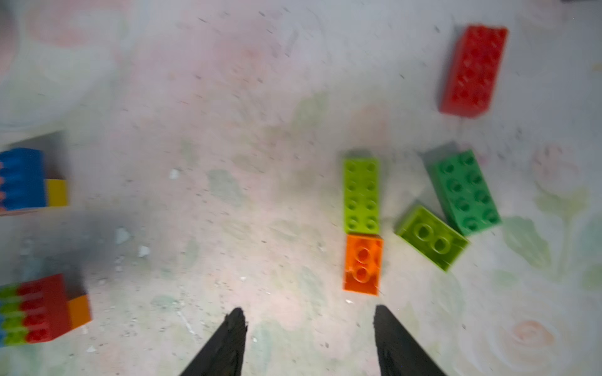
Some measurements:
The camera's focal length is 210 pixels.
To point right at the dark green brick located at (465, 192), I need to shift 13.4 cm to the right and 1.0 cm up.
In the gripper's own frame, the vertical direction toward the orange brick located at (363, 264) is down.
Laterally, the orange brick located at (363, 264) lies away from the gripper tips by 5.3 cm to the right.
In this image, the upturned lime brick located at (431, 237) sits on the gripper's right.
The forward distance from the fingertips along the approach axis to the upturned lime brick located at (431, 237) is 8.5 cm.
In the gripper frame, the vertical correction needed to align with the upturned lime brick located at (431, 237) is 2.4 cm down.
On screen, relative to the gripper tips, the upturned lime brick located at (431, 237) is higher.
